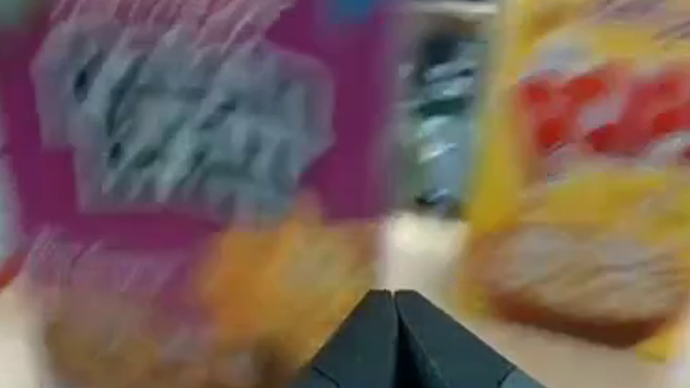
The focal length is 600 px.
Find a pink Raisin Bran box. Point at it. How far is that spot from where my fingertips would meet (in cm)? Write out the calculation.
Where the fingertips would meet: at (399, 319), depth ≈ 11.0 cm
Pink Raisin Bran box: at (197, 60), depth ≈ 9.5 cm
Forward = object depth - fingertip depth = 9.5 - 11.0 = -1.5 cm
Right of the fingertips ≈ -3.3 cm
Down from the fingertips ≈ -4.3 cm
Distance = √(forward² + right² + down²) = √((-1.5)² + (-3.3)² + (-4.3)²) = 5.6 cm
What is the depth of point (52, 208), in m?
0.113
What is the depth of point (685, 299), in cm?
17.0
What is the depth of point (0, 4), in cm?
9.6
